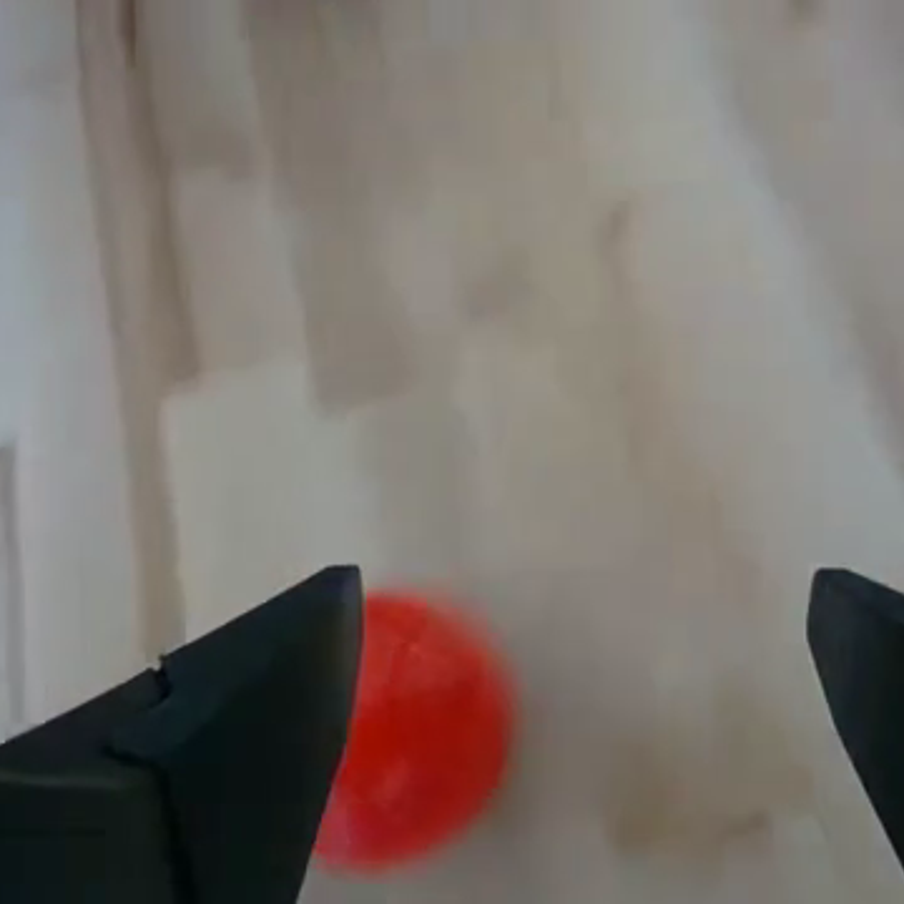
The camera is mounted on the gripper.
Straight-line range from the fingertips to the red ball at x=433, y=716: 6.2 centimeters.
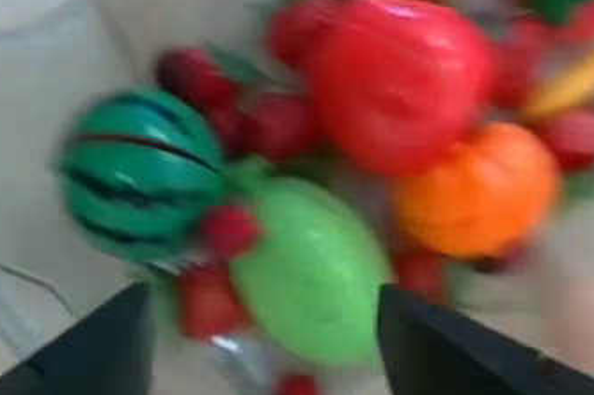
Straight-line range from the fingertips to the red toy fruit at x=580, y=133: 15.9 centimeters.
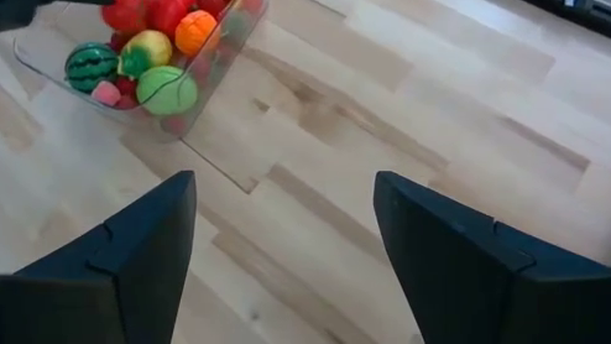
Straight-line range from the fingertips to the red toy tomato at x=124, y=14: 39.2 centimeters.
